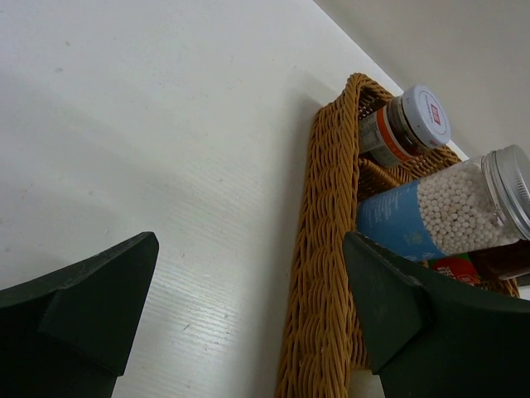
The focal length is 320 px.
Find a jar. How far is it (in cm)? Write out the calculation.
Location: (411, 126)
Edges: (389, 102), (413, 157)
Apparent size = √((413 - 389)² + (157 - 102)²) = 60 px
Actual size ≈ 5.6 cm
Distance = focal length × actual size / apparent size = 320 × 5.6 / 60 = 29.9 cm
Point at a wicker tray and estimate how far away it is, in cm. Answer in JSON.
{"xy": [323, 348], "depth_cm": 19.5}
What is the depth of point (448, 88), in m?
0.579
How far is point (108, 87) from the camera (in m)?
0.225
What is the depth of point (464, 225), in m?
0.199
